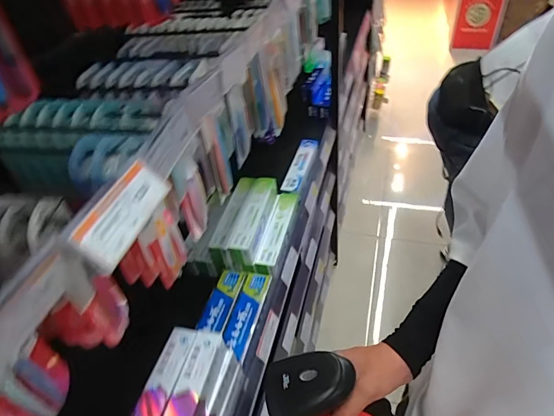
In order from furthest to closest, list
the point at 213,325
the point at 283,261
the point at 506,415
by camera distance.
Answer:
the point at 283,261
the point at 213,325
the point at 506,415

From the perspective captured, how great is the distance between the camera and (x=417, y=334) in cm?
42.5

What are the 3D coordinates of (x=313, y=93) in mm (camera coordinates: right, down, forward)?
(126, -390, 1279)

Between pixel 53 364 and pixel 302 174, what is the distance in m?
0.703

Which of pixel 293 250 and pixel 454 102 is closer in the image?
pixel 293 250

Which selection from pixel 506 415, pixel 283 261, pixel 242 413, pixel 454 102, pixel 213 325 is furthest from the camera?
pixel 454 102

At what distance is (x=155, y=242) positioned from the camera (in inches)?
19.58

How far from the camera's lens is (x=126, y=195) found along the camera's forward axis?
326 mm

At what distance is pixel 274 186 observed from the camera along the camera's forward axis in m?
0.931

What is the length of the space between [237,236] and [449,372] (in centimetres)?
50.8

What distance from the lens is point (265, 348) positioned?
0.741 meters

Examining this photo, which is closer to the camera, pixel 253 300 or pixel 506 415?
pixel 506 415

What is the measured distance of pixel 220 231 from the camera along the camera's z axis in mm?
817

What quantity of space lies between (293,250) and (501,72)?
791 mm

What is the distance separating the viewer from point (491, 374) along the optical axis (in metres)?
0.304

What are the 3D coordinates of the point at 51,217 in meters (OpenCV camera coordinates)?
(-0.201, 0.008, 0.357)

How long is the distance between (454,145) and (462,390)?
0.988 metres

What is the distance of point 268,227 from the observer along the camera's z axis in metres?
0.866

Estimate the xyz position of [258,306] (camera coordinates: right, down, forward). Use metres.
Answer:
(-0.034, 0.194, 0.743)

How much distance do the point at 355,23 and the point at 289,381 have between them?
1.844 metres

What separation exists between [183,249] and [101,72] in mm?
295

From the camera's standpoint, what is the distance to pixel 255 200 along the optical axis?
2.855ft

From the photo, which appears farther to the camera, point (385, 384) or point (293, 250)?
point (293, 250)
